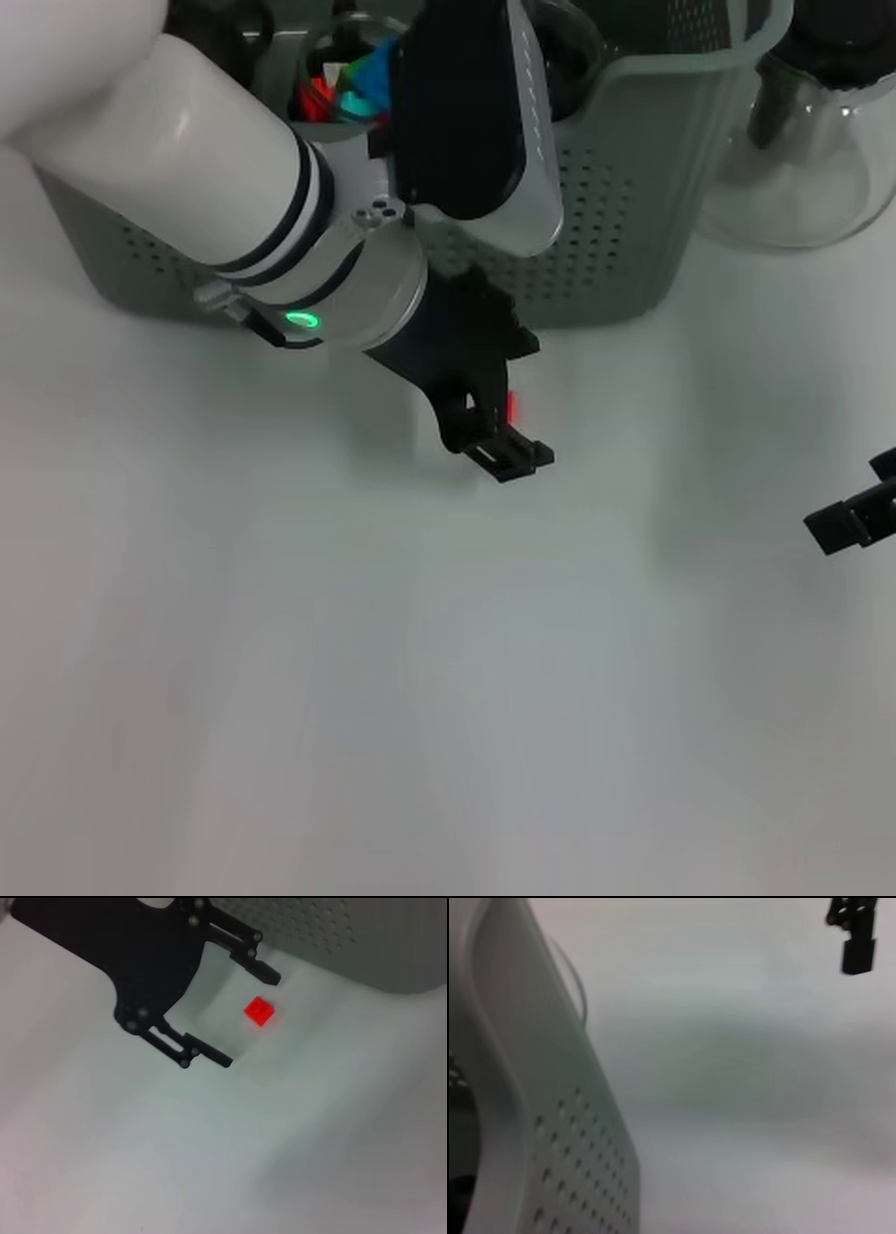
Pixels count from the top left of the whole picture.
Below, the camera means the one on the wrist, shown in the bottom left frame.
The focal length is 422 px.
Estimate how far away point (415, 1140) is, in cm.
24.2
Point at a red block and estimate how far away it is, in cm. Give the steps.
Location: (258, 1012)
Edges: (251, 1001), (268, 1020)
Span in the image = sqrt((268 - 251)^2 + (1020 - 1001)^2) = 25 px
True span: about 1.8 cm
Distance from the camera = focal length * true span / span in the image = 422 * 1.8 / 25 = 30.4 cm
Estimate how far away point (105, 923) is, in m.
0.176
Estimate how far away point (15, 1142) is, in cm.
37.3
